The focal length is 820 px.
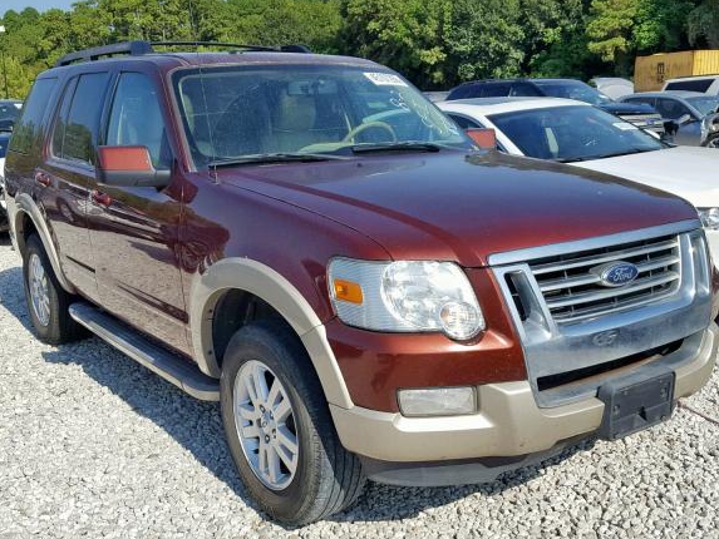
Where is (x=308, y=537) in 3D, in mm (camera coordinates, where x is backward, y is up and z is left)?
(-3202, -1048, 201)

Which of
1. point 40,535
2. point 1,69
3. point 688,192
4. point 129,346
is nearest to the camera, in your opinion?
point 40,535

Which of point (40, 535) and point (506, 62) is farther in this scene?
point (506, 62)

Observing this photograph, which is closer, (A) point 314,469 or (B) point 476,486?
(A) point 314,469

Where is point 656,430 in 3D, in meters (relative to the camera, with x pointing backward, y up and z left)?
(-3.95, -0.78, -1.43)

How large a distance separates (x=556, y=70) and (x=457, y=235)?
4154 centimetres

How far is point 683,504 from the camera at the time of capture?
3.29m

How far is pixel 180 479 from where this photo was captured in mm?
3705

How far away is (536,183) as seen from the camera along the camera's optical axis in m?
3.33

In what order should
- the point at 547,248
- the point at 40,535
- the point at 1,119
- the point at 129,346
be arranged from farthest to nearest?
the point at 1,119, the point at 129,346, the point at 40,535, the point at 547,248

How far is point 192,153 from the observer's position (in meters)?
3.69

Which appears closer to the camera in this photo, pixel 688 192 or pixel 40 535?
pixel 40 535

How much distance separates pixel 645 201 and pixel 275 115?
5.78 feet

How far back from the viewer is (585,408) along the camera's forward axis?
2.75 meters

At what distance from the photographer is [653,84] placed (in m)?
31.6

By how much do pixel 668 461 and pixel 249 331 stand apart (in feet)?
6.45

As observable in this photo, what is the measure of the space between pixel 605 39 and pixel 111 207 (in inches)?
1531

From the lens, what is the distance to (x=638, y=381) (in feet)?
9.35

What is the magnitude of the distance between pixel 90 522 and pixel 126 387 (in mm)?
1581

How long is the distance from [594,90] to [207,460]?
14.4 m

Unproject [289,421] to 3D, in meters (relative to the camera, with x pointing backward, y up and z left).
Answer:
(-3.10, -0.58, 0.27)

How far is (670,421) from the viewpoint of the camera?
4.02m

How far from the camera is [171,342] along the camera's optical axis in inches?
154
